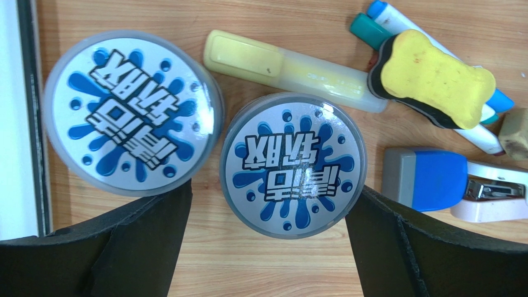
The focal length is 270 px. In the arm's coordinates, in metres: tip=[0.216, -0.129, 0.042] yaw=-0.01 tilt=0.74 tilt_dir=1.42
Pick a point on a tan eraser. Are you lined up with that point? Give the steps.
Tan eraser: at (514, 133)
Spot straight below the gripper: (266, 185)
Gap right in the picture ≈ 0.166 m
Gap up in the picture ≈ 0.028 m
Picture right, in the arm's axes = (cos(yaw), sin(yaw)) = (cos(-0.01), sin(-0.01)) = (1.000, -0.010)
Picture up, in the arm's axes = (-sin(yaw), cos(yaw)) = (0.010, 1.000)
Move = gap right * picture right + gap up * picture up = 0.166 * (1.000, -0.010) + 0.028 * (0.010, 1.000) = (0.166, 0.026) m
Goal = tip + move = (0.216, -0.129) + (0.166, 0.026) = (0.382, -0.103) m
Distance to move = sqrt(0.166^2 + 0.026^2) = 0.168 m
Lined up (within 0.02 m)? 0.168 >= 0.02, so no
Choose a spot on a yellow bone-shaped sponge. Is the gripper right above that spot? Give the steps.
Yellow bone-shaped sponge: at (434, 77)
Spot straight below the gripper: (266, 185)
Gap right in the picture ≈ 0.097 m
Gap up in the picture ≈ 0.061 m
Picture right, in the arm's axes = (cos(yaw), sin(yaw)) = (cos(-0.01), sin(-0.01)) = (1.000, -0.010)
Picture up, in the arm's axes = (-sin(yaw), cos(yaw)) = (0.010, 1.000)
Move = gap right * picture right + gap up * picture up = 0.097 * (1.000, -0.010) + 0.061 * (0.010, 1.000) = (0.098, 0.060) m
Goal = tip + move = (0.216, -0.129) + (0.098, 0.060) = (0.314, -0.069) m
Distance to move = sqrt(0.098^2 + 0.060^2) = 0.115 m
Lined up (within 0.02 m)? 0.115 >= 0.02, so no
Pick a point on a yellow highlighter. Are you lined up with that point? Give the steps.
Yellow highlighter: at (291, 71)
Spot straight below the gripper: (266, 185)
Gap right in the picture ≈ 0.017 m
Gap up in the picture ≈ 0.064 m
Picture right, in the arm's axes = (cos(yaw), sin(yaw)) = (cos(-0.01), sin(-0.01)) = (1.000, -0.010)
Picture up, in the arm's axes = (-sin(yaw), cos(yaw)) = (0.010, 1.000)
Move = gap right * picture right + gap up * picture up = 0.017 * (1.000, -0.010) + 0.064 * (0.010, 1.000) = (0.018, 0.064) m
Goal = tip + move = (0.216, -0.129) + (0.018, 0.064) = (0.234, -0.065) m
Distance to move = sqrt(0.018^2 + 0.064^2) = 0.066 m
Lined up (within 0.02 m)? 0.066 >= 0.02, so no
